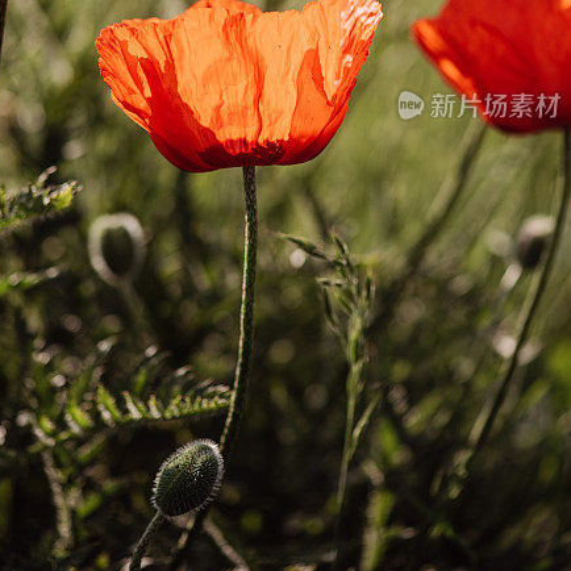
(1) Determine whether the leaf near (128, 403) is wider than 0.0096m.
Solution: yes
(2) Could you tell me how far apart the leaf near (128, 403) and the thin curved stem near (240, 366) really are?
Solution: Best guess: 0.049m.
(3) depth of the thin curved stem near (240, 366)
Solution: Estimated at 0.462m.
